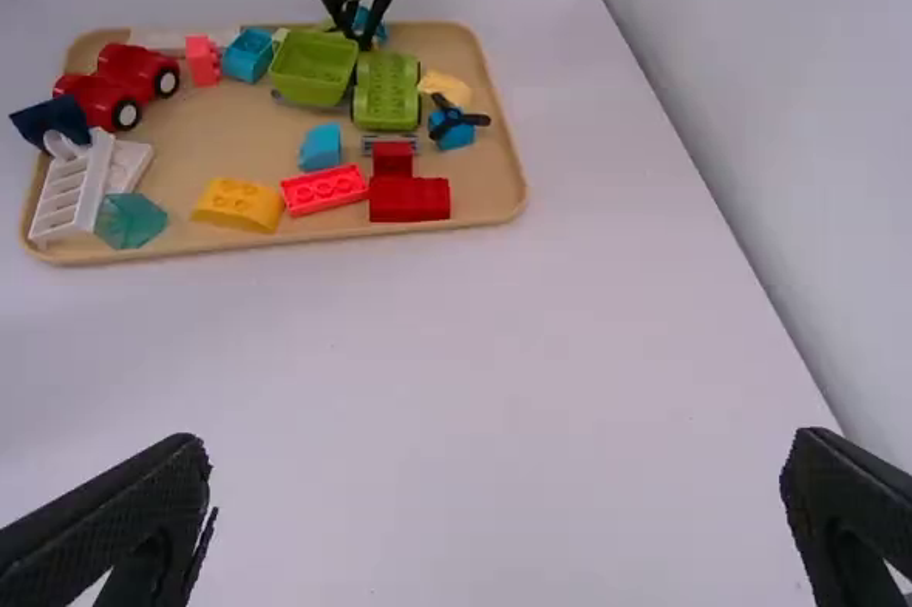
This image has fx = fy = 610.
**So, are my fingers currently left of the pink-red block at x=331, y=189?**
no

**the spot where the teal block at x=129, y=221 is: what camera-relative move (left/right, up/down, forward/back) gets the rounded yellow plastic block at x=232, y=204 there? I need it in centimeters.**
7.1 left, then 1.3 down, then 1.2 back

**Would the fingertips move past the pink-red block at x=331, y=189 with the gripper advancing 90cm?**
yes

